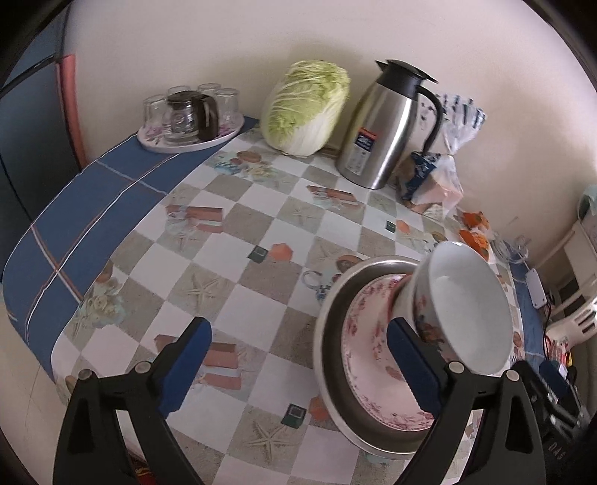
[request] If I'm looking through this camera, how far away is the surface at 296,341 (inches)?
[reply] 9.6 in, roughly.
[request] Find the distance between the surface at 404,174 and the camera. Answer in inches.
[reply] 17.4 in, roughly.
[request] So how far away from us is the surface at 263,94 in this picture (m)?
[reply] 0.483 m or so.
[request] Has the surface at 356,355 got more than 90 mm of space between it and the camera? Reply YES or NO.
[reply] YES
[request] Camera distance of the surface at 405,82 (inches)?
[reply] Estimated at 11.1 in.
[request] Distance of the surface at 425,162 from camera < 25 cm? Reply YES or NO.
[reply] NO
